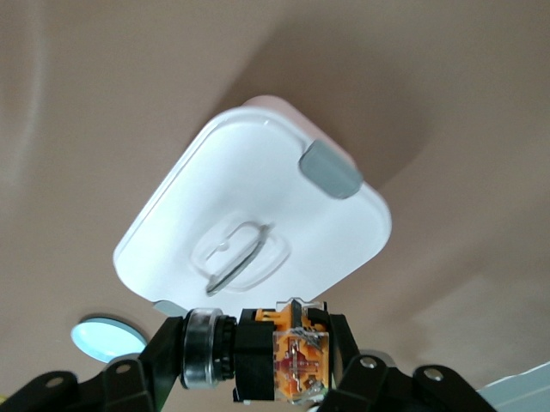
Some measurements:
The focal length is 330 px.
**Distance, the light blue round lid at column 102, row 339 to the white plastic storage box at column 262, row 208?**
About 70.0 centimeters.

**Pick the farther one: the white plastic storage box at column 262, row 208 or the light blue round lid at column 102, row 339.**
The light blue round lid.

